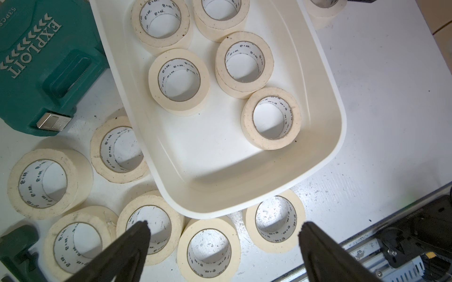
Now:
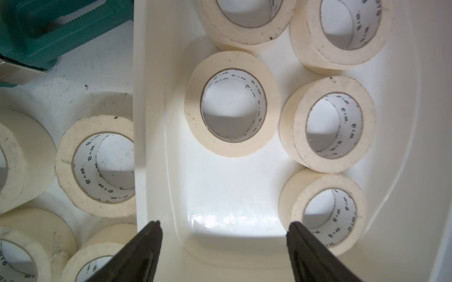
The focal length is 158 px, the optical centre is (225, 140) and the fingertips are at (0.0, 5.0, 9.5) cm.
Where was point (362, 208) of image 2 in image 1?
[291, 101]
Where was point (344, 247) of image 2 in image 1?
[294, 132]
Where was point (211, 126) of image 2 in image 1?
[172, 98]
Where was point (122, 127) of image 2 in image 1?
[121, 121]
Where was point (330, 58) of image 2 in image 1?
[221, 28]
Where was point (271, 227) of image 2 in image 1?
[246, 150]
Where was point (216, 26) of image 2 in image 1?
[151, 44]
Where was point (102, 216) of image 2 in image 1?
[127, 182]
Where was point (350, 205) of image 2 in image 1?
[285, 105]
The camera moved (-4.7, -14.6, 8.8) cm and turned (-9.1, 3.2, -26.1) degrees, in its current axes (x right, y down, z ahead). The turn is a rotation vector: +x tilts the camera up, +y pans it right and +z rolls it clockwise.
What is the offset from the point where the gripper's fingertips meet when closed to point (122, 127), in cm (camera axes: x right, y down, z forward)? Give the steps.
In image 1: (121, 121)
Lens distortion: small
With the camera's turn undone = (121, 121) rotated by (9.1, -3.2, 26.1) degrees = (129, 43)
Parallax in y = 43 - 127 = -84 px
Pixels from centre = 43 - 140 = -97 px
Depth = (focal length × move down - pixels from centre × move ahead) / parallax = (158 × (-14.6) - (-97) × 8.8) / (-84) = (-2306.8 - (-853.6)) / (-84) = -1453.2 / (-84) = 17.3 cm
Right of the camera = (x - centre x) × depth / focal length = (122 - 225) × 17.3 / 158 = -11.3 cm
Down from the camera = (y - centre y) × depth / focal length = (127 - 140) × 17.3 / 158 = -1.4 cm
Offset = (right, down, depth) - fingertips = (-11.3, -1.4, 17.3) - (0.0, 5.0, 9.5) = (-11.3, -6.4, 7.8) cm
Between the fingers? no
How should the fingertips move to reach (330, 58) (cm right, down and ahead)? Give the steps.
In image 1: (221, 28)
Lens distortion: small, but non-square pixels can throw off triangulation
Depth by eye ≈ 19.0 cm
Right of the camera ≈ 12.7 cm
Down from the camera ≈ -9.2 cm
Offset = (right, down, depth) - fingertips = (12.7, -9.2, 19.0) - (0.0, 5.0, 9.5) = (12.7, -14.2, 9.5) cm
Between the fingers? no
